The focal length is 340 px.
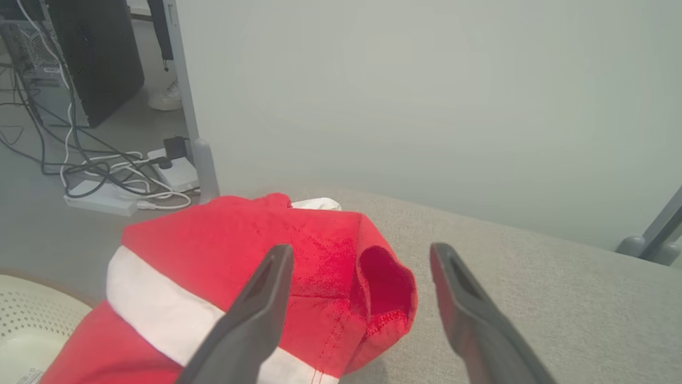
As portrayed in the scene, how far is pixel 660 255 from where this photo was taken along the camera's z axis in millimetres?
641

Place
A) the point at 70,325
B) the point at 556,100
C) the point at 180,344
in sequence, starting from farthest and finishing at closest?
the point at 70,325 > the point at 556,100 > the point at 180,344

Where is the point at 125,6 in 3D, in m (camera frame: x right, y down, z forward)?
(-0.929, -0.800, 1.616)

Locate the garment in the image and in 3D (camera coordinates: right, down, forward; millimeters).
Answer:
[232, 257], at (-66, 40, 213)

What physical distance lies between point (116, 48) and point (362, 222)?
1838 mm

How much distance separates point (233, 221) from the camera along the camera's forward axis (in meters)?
0.243

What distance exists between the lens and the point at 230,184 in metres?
0.886

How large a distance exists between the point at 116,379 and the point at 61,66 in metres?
1.448

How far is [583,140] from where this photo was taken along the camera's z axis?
58.5cm

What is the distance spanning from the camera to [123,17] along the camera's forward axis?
65.12 inches

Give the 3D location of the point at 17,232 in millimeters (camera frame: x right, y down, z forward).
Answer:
(-845, 104, 923)

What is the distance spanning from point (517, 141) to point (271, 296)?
2.128 ft

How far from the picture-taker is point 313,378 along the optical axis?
193 millimetres

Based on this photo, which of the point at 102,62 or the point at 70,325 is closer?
the point at 70,325

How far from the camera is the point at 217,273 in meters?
0.204

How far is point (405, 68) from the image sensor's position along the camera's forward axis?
0.619 meters

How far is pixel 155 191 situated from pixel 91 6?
34.11 inches

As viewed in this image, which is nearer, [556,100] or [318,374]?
[318,374]
